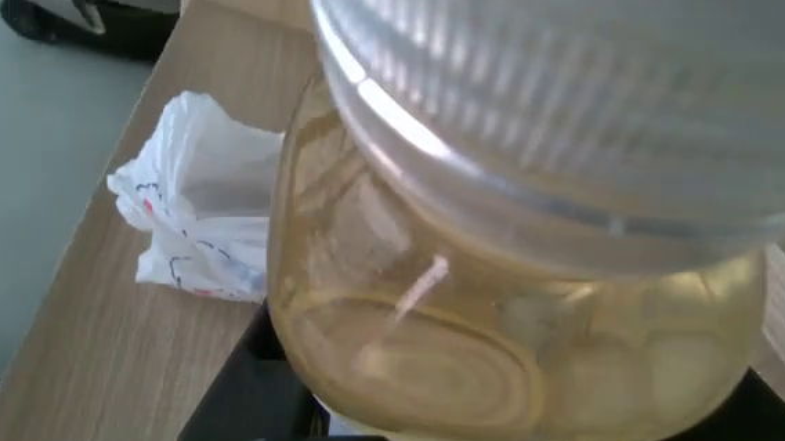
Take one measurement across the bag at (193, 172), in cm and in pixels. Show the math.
Physical size ~ 14.5 cm
Edges: (180, 288), (202, 94)
Apparent size = sqrt((202 - 180)**2 + (288 - 94)**2) = 195 px
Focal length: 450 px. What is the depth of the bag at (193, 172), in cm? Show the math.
Distance = focal length * physical size / apparent size = 450 * 14.5 / 195 = 33.5 cm
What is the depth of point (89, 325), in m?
0.29
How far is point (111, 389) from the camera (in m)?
0.27
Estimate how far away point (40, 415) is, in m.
0.25
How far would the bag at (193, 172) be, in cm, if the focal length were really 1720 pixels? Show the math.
Distance = focal length * physical size / apparent size = 1720 * 14.5 / 195 = 127.9 cm
